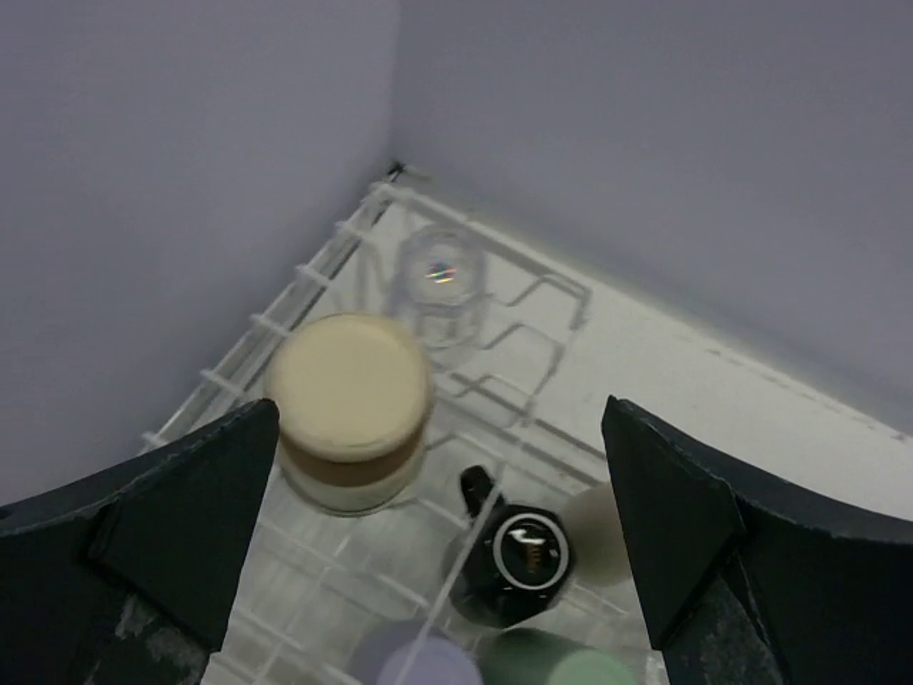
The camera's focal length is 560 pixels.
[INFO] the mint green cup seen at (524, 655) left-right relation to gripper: Right
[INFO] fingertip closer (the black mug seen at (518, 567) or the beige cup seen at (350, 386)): The beige cup
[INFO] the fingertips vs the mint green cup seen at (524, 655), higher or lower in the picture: Higher
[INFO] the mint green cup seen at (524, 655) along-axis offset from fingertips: 0.6 centimetres
